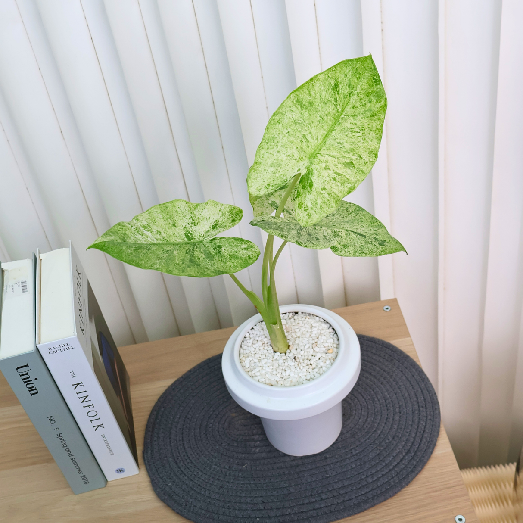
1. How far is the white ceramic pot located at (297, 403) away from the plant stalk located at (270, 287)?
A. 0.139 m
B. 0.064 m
A
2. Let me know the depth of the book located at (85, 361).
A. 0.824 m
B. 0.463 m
A
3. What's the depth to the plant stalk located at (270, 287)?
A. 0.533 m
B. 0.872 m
B
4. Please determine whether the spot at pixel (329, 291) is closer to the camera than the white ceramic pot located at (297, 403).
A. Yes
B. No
B
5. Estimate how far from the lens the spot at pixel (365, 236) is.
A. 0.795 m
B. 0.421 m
A
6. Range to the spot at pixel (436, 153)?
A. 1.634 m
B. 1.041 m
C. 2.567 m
B
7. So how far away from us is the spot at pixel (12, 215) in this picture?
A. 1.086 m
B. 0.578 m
A
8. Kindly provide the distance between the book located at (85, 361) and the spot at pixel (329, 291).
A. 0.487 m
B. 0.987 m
A
